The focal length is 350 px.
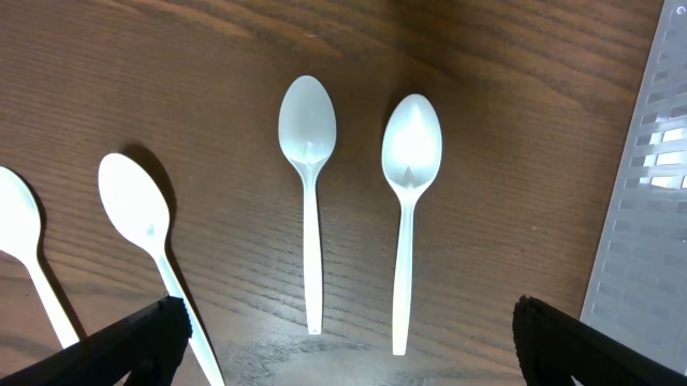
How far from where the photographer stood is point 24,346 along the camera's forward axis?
235 mm

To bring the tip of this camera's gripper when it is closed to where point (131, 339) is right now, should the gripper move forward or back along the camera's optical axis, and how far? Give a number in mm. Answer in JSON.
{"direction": "back", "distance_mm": 22}

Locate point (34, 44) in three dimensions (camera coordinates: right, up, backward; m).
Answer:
(-0.207, 0.100, -0.230)

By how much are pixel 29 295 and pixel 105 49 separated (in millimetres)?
174

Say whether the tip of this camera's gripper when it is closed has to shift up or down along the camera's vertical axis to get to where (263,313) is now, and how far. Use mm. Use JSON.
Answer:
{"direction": "down", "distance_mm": 47}

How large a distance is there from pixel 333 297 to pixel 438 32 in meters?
0.189

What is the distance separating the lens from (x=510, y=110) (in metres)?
0.230

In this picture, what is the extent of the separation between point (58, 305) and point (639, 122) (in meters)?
0.404

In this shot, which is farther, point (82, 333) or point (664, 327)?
point (82, 333)

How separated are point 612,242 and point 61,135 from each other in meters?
0.371

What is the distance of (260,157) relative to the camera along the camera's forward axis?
231mm

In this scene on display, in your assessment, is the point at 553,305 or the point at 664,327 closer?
the point at 664,327

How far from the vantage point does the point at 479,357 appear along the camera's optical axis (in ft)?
0.765

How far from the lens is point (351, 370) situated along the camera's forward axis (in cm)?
23.4

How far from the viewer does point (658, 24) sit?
22.7 cm

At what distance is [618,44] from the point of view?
22.8 centimetres

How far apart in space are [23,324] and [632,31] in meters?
0.453

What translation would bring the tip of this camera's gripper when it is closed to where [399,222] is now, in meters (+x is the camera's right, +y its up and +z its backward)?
(0.037, 0.015, -0.136)

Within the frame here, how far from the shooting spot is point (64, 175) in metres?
0.232

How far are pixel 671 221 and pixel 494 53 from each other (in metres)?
0.140

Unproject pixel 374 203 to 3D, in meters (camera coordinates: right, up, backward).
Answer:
(0.019, -0.006, -0.231)

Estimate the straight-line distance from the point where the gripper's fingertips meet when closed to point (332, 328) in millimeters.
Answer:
149

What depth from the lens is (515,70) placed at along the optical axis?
0.751ft

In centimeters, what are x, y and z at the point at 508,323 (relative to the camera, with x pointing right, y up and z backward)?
(10.9, -8.7, -23.2)
